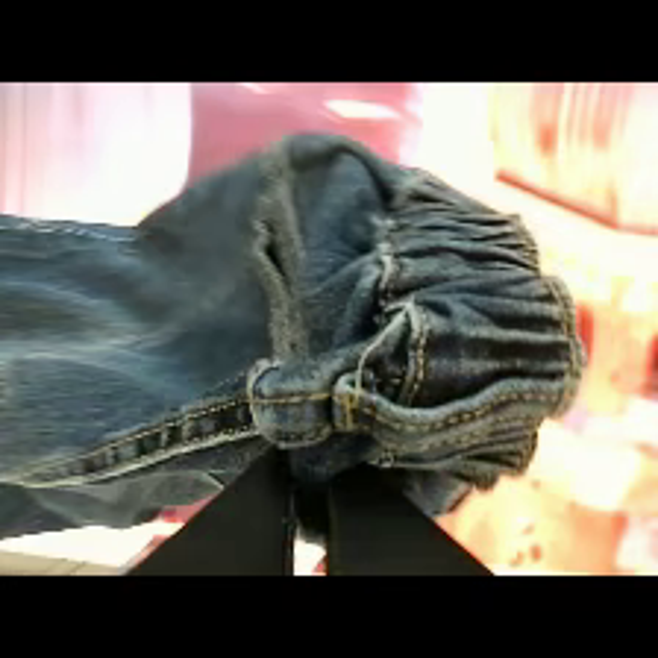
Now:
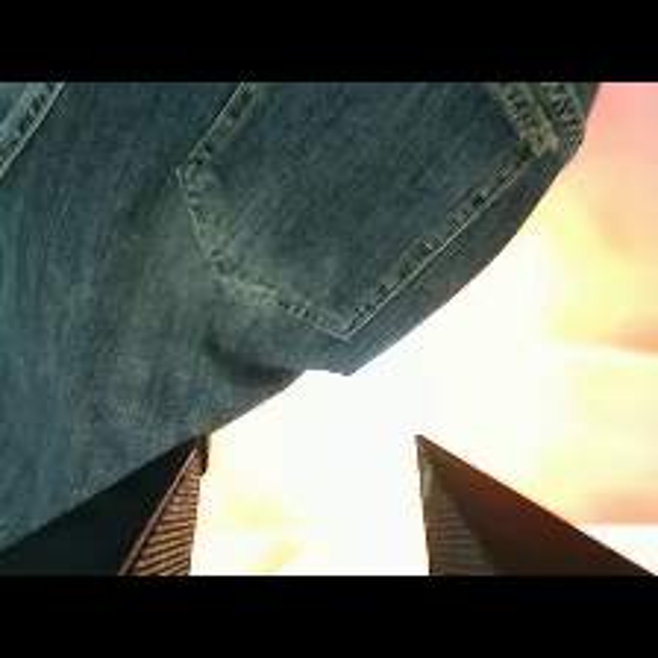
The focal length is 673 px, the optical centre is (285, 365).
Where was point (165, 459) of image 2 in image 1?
on the gripper
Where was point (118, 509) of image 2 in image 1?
on the gripper
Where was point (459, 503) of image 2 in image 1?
on the gripper
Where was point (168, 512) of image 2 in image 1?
on the gripper
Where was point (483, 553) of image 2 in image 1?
on the gripper
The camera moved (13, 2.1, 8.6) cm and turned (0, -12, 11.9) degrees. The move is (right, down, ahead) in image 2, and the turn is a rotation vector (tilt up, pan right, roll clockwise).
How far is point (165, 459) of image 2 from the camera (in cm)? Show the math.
Same point in image 1: it moves with the camera, so can't triangulate
Estimated depth ≈ 14.5 cm
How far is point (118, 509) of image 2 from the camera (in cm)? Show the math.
Same point in image 1: it moves with the camera, so can't triangulate
Estimated depth ≈ 12.0 cm
